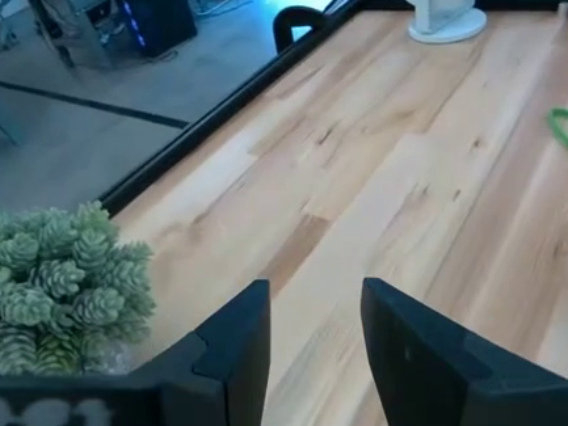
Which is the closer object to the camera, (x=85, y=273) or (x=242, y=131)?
(x=85, y=273)

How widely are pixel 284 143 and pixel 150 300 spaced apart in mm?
265

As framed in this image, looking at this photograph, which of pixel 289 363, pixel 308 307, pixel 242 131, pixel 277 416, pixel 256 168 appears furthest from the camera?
pixel 242 131

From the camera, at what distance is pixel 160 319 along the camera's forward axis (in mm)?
341

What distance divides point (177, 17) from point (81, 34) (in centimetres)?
73.2

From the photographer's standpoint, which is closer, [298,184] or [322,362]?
[322,362]

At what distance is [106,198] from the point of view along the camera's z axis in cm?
46.4

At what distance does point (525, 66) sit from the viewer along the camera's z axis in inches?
19.67

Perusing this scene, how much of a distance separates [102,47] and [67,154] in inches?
50.31

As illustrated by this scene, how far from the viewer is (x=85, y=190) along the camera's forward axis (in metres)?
2.145

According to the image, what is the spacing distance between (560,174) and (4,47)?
542.4 cm

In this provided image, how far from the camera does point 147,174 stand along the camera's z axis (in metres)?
0.488

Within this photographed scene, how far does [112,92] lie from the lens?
9.932 ft

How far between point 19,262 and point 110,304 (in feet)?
0.178

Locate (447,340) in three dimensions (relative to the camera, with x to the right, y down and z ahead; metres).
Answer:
(0.028, 0.021, 0.071)

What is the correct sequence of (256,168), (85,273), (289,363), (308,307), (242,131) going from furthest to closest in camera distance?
(242,131)
(256,168)
(308,307)
(289,363)
(85,273)

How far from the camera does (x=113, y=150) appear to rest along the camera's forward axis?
7.877 ft

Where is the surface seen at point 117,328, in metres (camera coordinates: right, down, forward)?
(-0.099, 0.069, 0.250)

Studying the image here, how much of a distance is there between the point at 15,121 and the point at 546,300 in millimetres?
3517

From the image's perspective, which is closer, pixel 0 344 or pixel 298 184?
pixel 0 344

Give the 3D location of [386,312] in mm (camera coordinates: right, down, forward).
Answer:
(21, 20, 86)

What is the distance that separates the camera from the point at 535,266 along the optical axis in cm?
30.2

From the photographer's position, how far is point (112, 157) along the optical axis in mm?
2325
